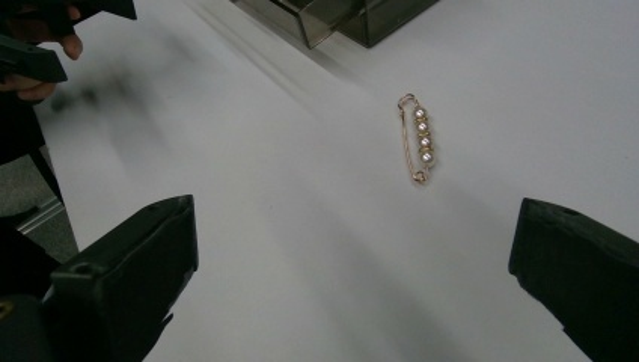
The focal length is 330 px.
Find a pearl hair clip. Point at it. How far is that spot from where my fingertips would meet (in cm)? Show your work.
Where the fingertips would meet: pixel (344, 200), depth: about 11.2 cm
Pearl hair clip: pixel (419, 175), depth: about 21.8 cm
Ahead = object depth - fingertip depth = 21.8 - 11.2 = 10.6 cm
Right of the fingertips: about 5.8 cm
Down from the fingertips: about -1.0 cm
Straight-line distance = sqrt(ahead^2 + right^2 + down^2) = sqrt(10.6^2 + 5.8^2 + (-1.0)^2) = 12.1 cm
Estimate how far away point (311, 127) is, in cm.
26.2
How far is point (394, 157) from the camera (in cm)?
23.1
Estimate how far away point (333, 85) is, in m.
0.282
